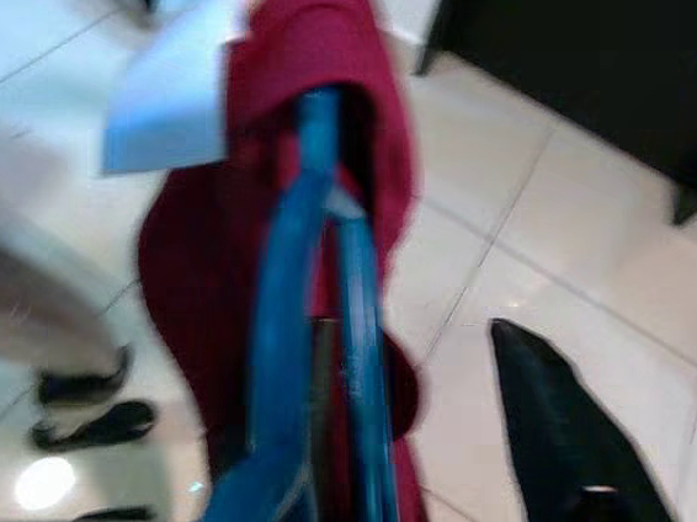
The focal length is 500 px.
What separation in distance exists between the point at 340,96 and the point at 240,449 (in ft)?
0.246

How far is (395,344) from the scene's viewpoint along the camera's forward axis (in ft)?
0.518

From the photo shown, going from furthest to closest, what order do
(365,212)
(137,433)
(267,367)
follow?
(137,433)
(365,212)
(267,367)

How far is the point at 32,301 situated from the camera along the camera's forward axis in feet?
1.446

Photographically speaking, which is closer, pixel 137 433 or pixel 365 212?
pixel 365 212

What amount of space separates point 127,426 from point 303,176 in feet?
2.707

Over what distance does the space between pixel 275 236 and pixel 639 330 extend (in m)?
1.149

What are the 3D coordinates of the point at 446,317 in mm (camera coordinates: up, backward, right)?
(-112, -998, 197)

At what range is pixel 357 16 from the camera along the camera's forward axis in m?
0.116

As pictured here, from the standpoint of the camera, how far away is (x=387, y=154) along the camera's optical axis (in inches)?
4.73

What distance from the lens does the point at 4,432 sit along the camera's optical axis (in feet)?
2.623

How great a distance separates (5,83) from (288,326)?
131.1 centimetres

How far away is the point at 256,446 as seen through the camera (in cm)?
7.2

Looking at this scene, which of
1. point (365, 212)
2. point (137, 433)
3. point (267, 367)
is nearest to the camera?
point (267, 367)

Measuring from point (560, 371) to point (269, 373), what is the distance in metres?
0.055

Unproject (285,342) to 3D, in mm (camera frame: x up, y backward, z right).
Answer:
(-13, -80, -10)

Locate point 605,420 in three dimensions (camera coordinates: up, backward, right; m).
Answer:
(-0.027, -0.083, 0.043)

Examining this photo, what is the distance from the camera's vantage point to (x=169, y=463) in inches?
32.37

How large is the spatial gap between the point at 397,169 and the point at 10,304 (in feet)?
1.355

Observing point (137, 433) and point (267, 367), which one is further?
point (137, 433)

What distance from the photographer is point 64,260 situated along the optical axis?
0.933 metres

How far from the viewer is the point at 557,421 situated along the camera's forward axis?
76 mm
